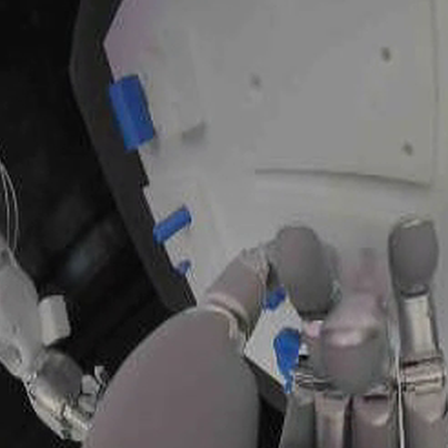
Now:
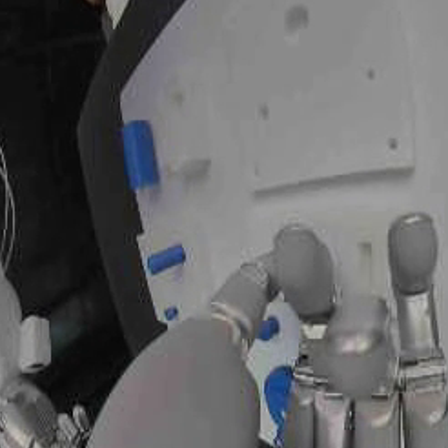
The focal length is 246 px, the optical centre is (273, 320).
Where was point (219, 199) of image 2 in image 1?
[219, 166]
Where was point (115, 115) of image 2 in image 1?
[103, 65]
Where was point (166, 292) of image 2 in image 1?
[177, 248]
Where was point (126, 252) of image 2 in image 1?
[135, 198]
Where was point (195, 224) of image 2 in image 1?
[198, 189]
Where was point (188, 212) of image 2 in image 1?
[190, 172]
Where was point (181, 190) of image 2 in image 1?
[180, 149]
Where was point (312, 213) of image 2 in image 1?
[315, 202]
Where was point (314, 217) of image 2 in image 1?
[317, 206]
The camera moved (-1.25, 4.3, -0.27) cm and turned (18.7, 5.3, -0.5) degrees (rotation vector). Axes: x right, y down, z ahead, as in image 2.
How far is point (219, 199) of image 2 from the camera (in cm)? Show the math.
Match in image 1: (219, 166)
Lens distortion: too large to triangulate
Estimated depth ~ 18.4 cm
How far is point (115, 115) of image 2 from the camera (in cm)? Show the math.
Match in image 1: (103, 65)
Lens distortion: too large to triangulate
Estimated depth ~ 25.6 cm
